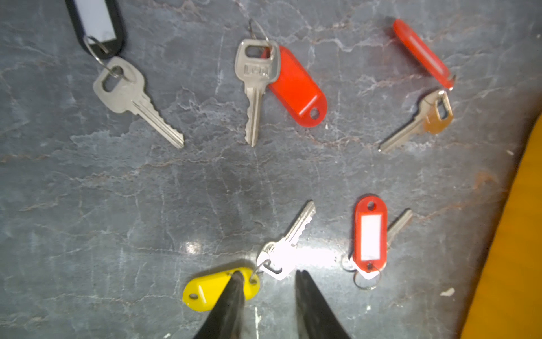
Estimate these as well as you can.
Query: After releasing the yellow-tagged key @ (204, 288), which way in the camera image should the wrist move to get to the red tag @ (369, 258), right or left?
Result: right
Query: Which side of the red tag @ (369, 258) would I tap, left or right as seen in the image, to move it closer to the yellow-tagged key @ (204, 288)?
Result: right
